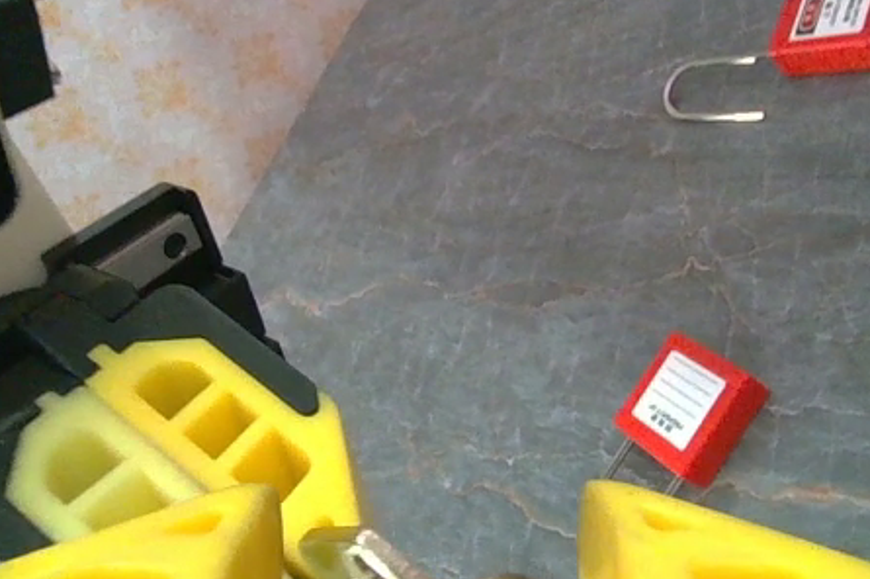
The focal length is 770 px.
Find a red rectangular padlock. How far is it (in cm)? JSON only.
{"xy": [689, 407], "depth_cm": 28.4}
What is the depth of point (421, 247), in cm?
47.6
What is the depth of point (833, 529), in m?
0.250
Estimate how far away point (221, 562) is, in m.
0.071
